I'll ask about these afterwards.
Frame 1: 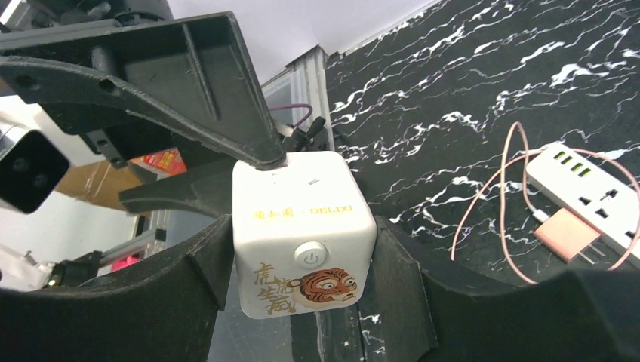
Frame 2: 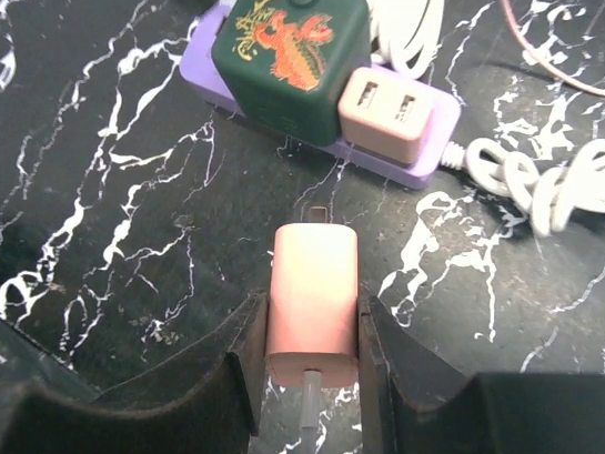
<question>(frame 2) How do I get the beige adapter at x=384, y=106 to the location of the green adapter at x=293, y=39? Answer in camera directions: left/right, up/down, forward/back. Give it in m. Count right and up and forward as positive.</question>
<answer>-0.039, 0.025, -0.010</answer>
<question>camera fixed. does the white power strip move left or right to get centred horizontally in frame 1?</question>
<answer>left</answer>
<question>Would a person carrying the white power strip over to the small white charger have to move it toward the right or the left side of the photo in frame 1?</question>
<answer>left</answer>
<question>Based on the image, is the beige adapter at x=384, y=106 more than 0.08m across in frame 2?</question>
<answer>No</answer>
